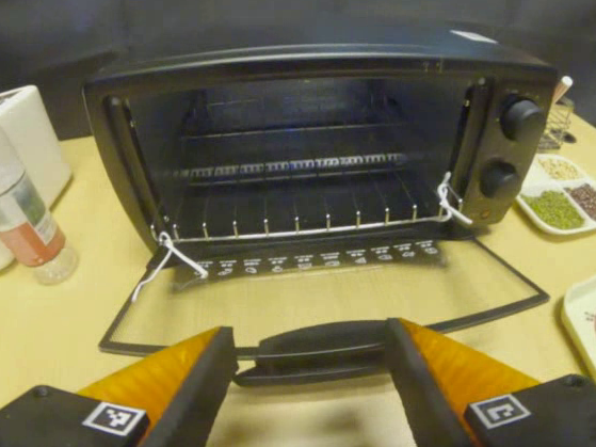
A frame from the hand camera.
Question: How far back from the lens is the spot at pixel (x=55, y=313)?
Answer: Approximately 25.3 centimetres.

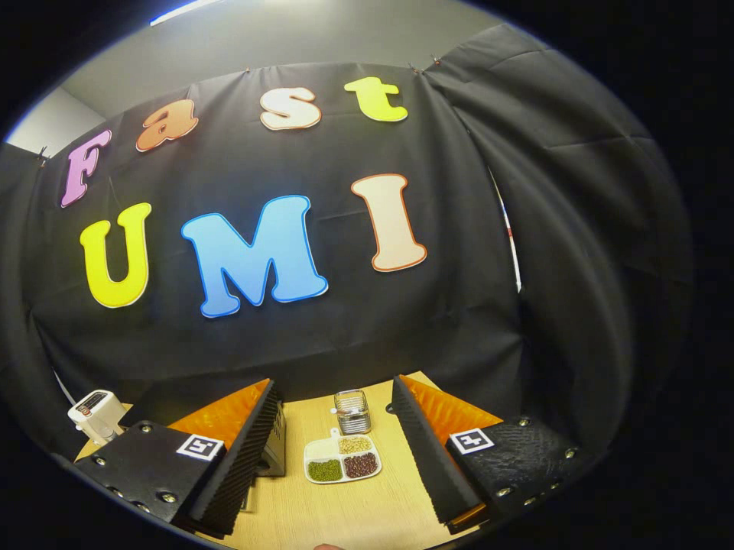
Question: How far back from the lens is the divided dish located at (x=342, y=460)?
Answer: Approximately 36.2 centimetres.

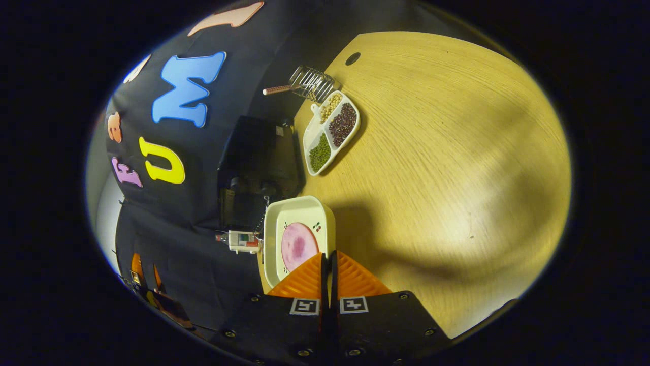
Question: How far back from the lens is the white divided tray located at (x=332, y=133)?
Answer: Approximately 27.4 centimetres.

